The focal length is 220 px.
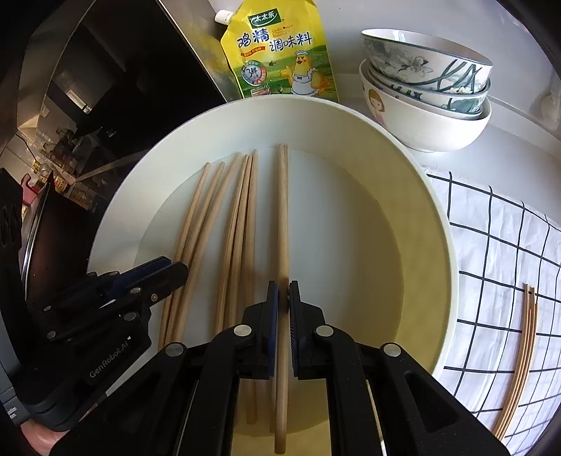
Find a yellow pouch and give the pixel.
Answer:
(281, 53)

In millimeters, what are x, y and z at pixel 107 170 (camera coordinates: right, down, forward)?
(-451, -177, 400)

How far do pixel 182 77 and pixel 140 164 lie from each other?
116mm

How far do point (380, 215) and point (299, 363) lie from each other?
0.117m

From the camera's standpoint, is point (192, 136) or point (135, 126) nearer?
point (192, 136)

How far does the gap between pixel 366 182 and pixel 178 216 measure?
0.588 ft

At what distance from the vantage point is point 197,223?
0.189 meters

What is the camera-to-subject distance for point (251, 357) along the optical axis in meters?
0.066

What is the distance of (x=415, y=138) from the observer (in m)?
0.145

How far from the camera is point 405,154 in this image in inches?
3.81

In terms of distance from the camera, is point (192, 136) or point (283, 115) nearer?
point (283, 115)

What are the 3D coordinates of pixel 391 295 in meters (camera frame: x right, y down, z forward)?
(0.071, 0.037, 0.124)

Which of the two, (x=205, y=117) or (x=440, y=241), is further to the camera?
(x=205, y=117)

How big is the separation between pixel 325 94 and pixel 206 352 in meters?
0.280

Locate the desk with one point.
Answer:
(508, 147)

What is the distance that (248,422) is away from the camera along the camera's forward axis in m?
0.114

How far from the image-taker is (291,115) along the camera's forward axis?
152mm

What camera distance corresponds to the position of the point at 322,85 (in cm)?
21.1

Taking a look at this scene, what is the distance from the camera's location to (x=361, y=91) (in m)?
0.216
